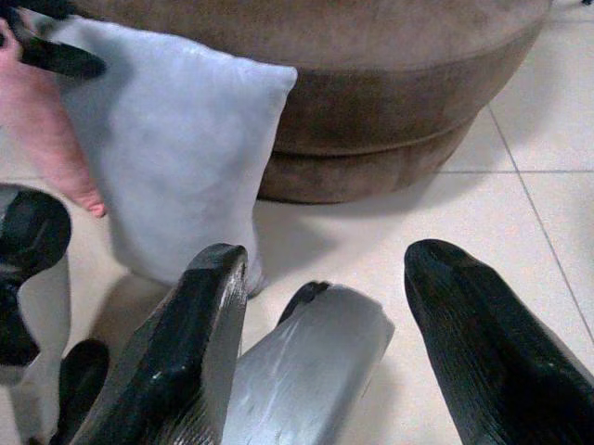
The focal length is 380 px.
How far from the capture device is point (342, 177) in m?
0.60

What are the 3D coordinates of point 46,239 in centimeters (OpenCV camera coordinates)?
(-26.0, 1.9, 38.7)

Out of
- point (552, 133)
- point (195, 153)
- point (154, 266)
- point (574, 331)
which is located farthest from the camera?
point (552, 133)

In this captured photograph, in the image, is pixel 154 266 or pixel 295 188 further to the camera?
pixel 295 188

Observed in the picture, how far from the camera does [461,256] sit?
8.4 cm

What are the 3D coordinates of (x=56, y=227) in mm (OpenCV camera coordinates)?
(-259, 7, 400)

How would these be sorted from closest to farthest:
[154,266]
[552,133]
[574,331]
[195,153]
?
[195,153]
[154,266]
[574,331]
[552,133]

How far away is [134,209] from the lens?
1.398 ft

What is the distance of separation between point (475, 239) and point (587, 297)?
20.9 cm

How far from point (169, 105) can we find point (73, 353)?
1.416 ft

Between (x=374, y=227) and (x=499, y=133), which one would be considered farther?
(x=499, y=133)

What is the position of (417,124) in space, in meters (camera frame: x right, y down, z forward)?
(0.163, -0.130, 0.504)

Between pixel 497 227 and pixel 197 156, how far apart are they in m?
0.61

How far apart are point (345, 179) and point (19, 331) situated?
0.47m

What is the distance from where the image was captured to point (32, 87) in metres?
0.50

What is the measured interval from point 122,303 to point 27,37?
16.85 inches

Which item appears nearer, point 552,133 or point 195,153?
point 195,153

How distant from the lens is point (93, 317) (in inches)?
23.61

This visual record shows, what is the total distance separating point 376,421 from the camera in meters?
0.54

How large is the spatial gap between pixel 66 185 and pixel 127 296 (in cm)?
22.2

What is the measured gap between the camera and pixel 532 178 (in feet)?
2.60

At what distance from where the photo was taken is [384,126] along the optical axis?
19.37 inches

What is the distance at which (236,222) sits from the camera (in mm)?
467
